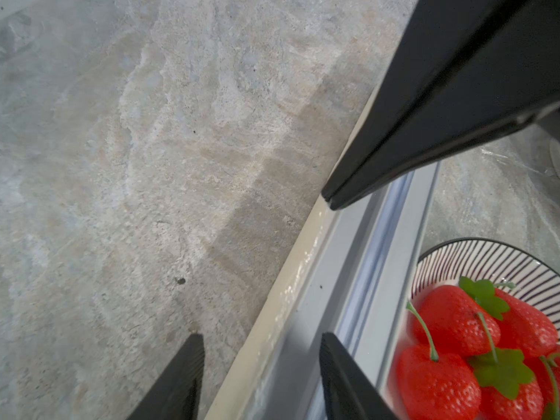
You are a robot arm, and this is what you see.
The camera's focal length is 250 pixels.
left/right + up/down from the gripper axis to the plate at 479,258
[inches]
Right: 6.0 inches, down: 1.0 inches.

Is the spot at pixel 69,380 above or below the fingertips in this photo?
Below.

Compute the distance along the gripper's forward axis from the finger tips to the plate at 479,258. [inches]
About 3.1 inches.

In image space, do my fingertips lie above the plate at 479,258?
No.

